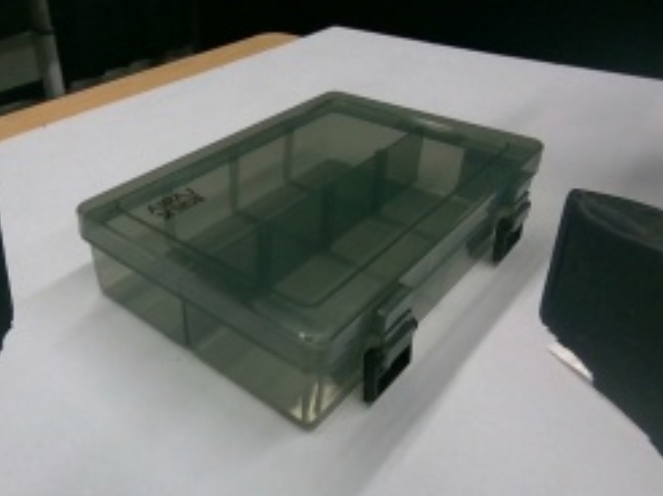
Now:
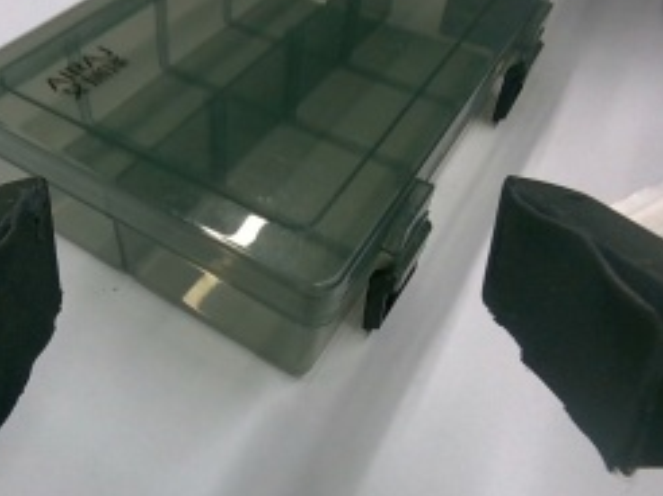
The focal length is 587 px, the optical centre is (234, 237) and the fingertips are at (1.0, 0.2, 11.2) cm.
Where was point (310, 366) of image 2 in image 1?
[318, 422]
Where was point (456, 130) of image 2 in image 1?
[441, 256]
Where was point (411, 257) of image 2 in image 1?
[395, 341]
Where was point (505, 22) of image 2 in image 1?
[490, 183]
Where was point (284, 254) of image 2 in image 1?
[295, 321]
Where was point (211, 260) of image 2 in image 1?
[246, 325]
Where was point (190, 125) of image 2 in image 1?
[243, 241]
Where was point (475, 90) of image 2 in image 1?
[455, 229]
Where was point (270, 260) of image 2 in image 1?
[285, 323]
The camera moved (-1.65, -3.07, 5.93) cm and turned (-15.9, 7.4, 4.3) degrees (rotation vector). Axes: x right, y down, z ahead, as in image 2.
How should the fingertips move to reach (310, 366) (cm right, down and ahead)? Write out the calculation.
In image 1: (318, 422)
Lens distortion: small
Without the rotation = (318, 422) rotated by (15.9, -7.4, -4.3) degrees = (246, 249)
Disparity in y = 249 − 366 = -117 px
Pixels from centre = 249 − 237 = 12 px
Depth = (focal length × move down − pixels from centre × move ahead) / disparity = (587 × (-3.07) − 12 × 5.93) / (-117) = (-1802.09 − 71.16) / (-117) = -1873.25 / (-117) = 16.0 cm
Right of the camera = (x − centre x) × depth / focal length = (310 − 234) × 16.0 / 587 = 2.1 cm
Down from the camera = (y − centre y) × depth / focal length = (366 − 237) × 16.0 / 587 = 3.5 cm
From the fingertips = (right, down, depth) − fingertips = (2.1, 3.5, 16.0) − (1.0, 0.2, 11.2) = (1.1, 3.3, 4.8) cm
Would the fingertips close on that exact spot? no
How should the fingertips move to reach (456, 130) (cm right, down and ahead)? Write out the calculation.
In image 1: (441, 256)
Lens distortion: small
Without the rotation = (441, 256) rotated by (15.9, -7.4, -4.3) degrees = (359, 79)
Disparity in x = 359 − 456 = -97 px
Pixels from centre = 359 − 234 = 125 px
Depth = (focal length × move right − pixels from centre × move ahead) / disparity = (587 × (-1.65) − 125 × 5.93) / (-97) = (-968.55 − 741.25) / (-97) = -1709.8 / (-97) = 17.6 cm
Right of the camera = (x − centre x) × depth / focal length = (456 − 234) × 17.6 / 587 = 6.7 cm
Down from the camera = (y − centre y) × depth / focal length = (130 − 237) × 17.6 / 587 = -3.2 cm
From the fingertips = (right, down, depth) − fingertips = (6.7, -3.2, 17.6) − (1.0, 0.2, 11.2) = (5.7, -3.4, 6.4) cm
Would the fingertips close on that exact spot? no
